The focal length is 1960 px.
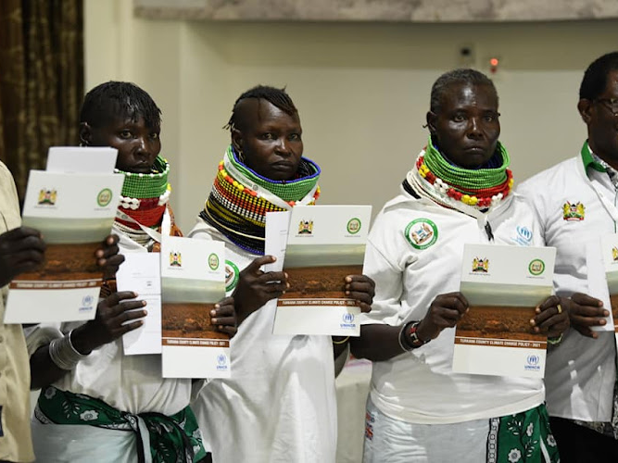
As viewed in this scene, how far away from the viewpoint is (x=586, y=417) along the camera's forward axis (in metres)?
6.43

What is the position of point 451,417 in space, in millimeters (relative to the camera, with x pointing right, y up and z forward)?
(436, -567, 5999)

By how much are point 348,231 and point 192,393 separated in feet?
2.08

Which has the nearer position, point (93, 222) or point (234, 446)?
point (93, 222)

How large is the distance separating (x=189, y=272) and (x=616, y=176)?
6.54 feet

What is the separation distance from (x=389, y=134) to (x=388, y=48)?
53cm

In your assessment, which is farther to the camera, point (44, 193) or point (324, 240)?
point (324, 240)

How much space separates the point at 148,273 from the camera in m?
5.12

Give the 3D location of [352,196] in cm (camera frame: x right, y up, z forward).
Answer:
(27, 22, 1226)

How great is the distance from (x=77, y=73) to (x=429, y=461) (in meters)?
5.77

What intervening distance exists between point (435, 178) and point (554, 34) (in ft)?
17.2

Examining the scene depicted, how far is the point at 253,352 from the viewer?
5.73 metres

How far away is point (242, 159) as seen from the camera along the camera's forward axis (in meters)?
5.99

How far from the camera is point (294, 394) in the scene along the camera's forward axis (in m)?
5.66

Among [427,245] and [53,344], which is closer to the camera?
[53,344]

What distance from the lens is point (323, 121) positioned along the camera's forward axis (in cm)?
1230

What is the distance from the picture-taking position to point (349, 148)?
1226 cm

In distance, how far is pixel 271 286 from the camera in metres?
5.44

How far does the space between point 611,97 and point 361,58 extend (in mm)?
5599

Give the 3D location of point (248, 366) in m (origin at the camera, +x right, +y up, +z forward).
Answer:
(-0.18, -0.39, 5.72)

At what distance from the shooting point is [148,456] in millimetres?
5185
